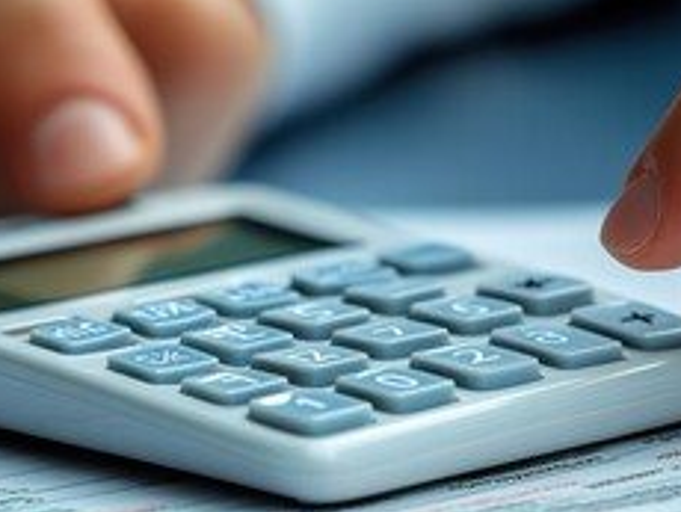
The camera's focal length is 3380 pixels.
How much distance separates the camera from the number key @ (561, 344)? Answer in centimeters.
Approximately 38.5 centimeters.
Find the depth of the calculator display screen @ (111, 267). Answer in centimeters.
Around 43.9 centimeters.
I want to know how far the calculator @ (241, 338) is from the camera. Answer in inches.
15.4 inches or so.
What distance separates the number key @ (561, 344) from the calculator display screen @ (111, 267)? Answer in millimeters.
78 millimeters
